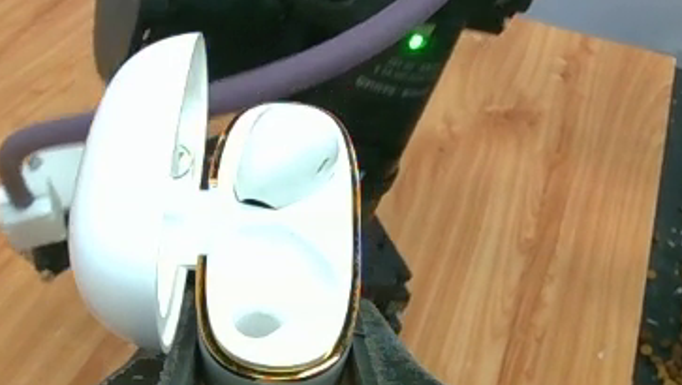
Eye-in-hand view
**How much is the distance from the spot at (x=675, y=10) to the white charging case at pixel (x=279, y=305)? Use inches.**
29.5 in

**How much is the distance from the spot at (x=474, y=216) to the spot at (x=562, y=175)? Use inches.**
3.4 in

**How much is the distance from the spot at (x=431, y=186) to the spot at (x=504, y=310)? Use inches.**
4.4 in

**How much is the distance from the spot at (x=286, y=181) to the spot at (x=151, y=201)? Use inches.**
1.1 in

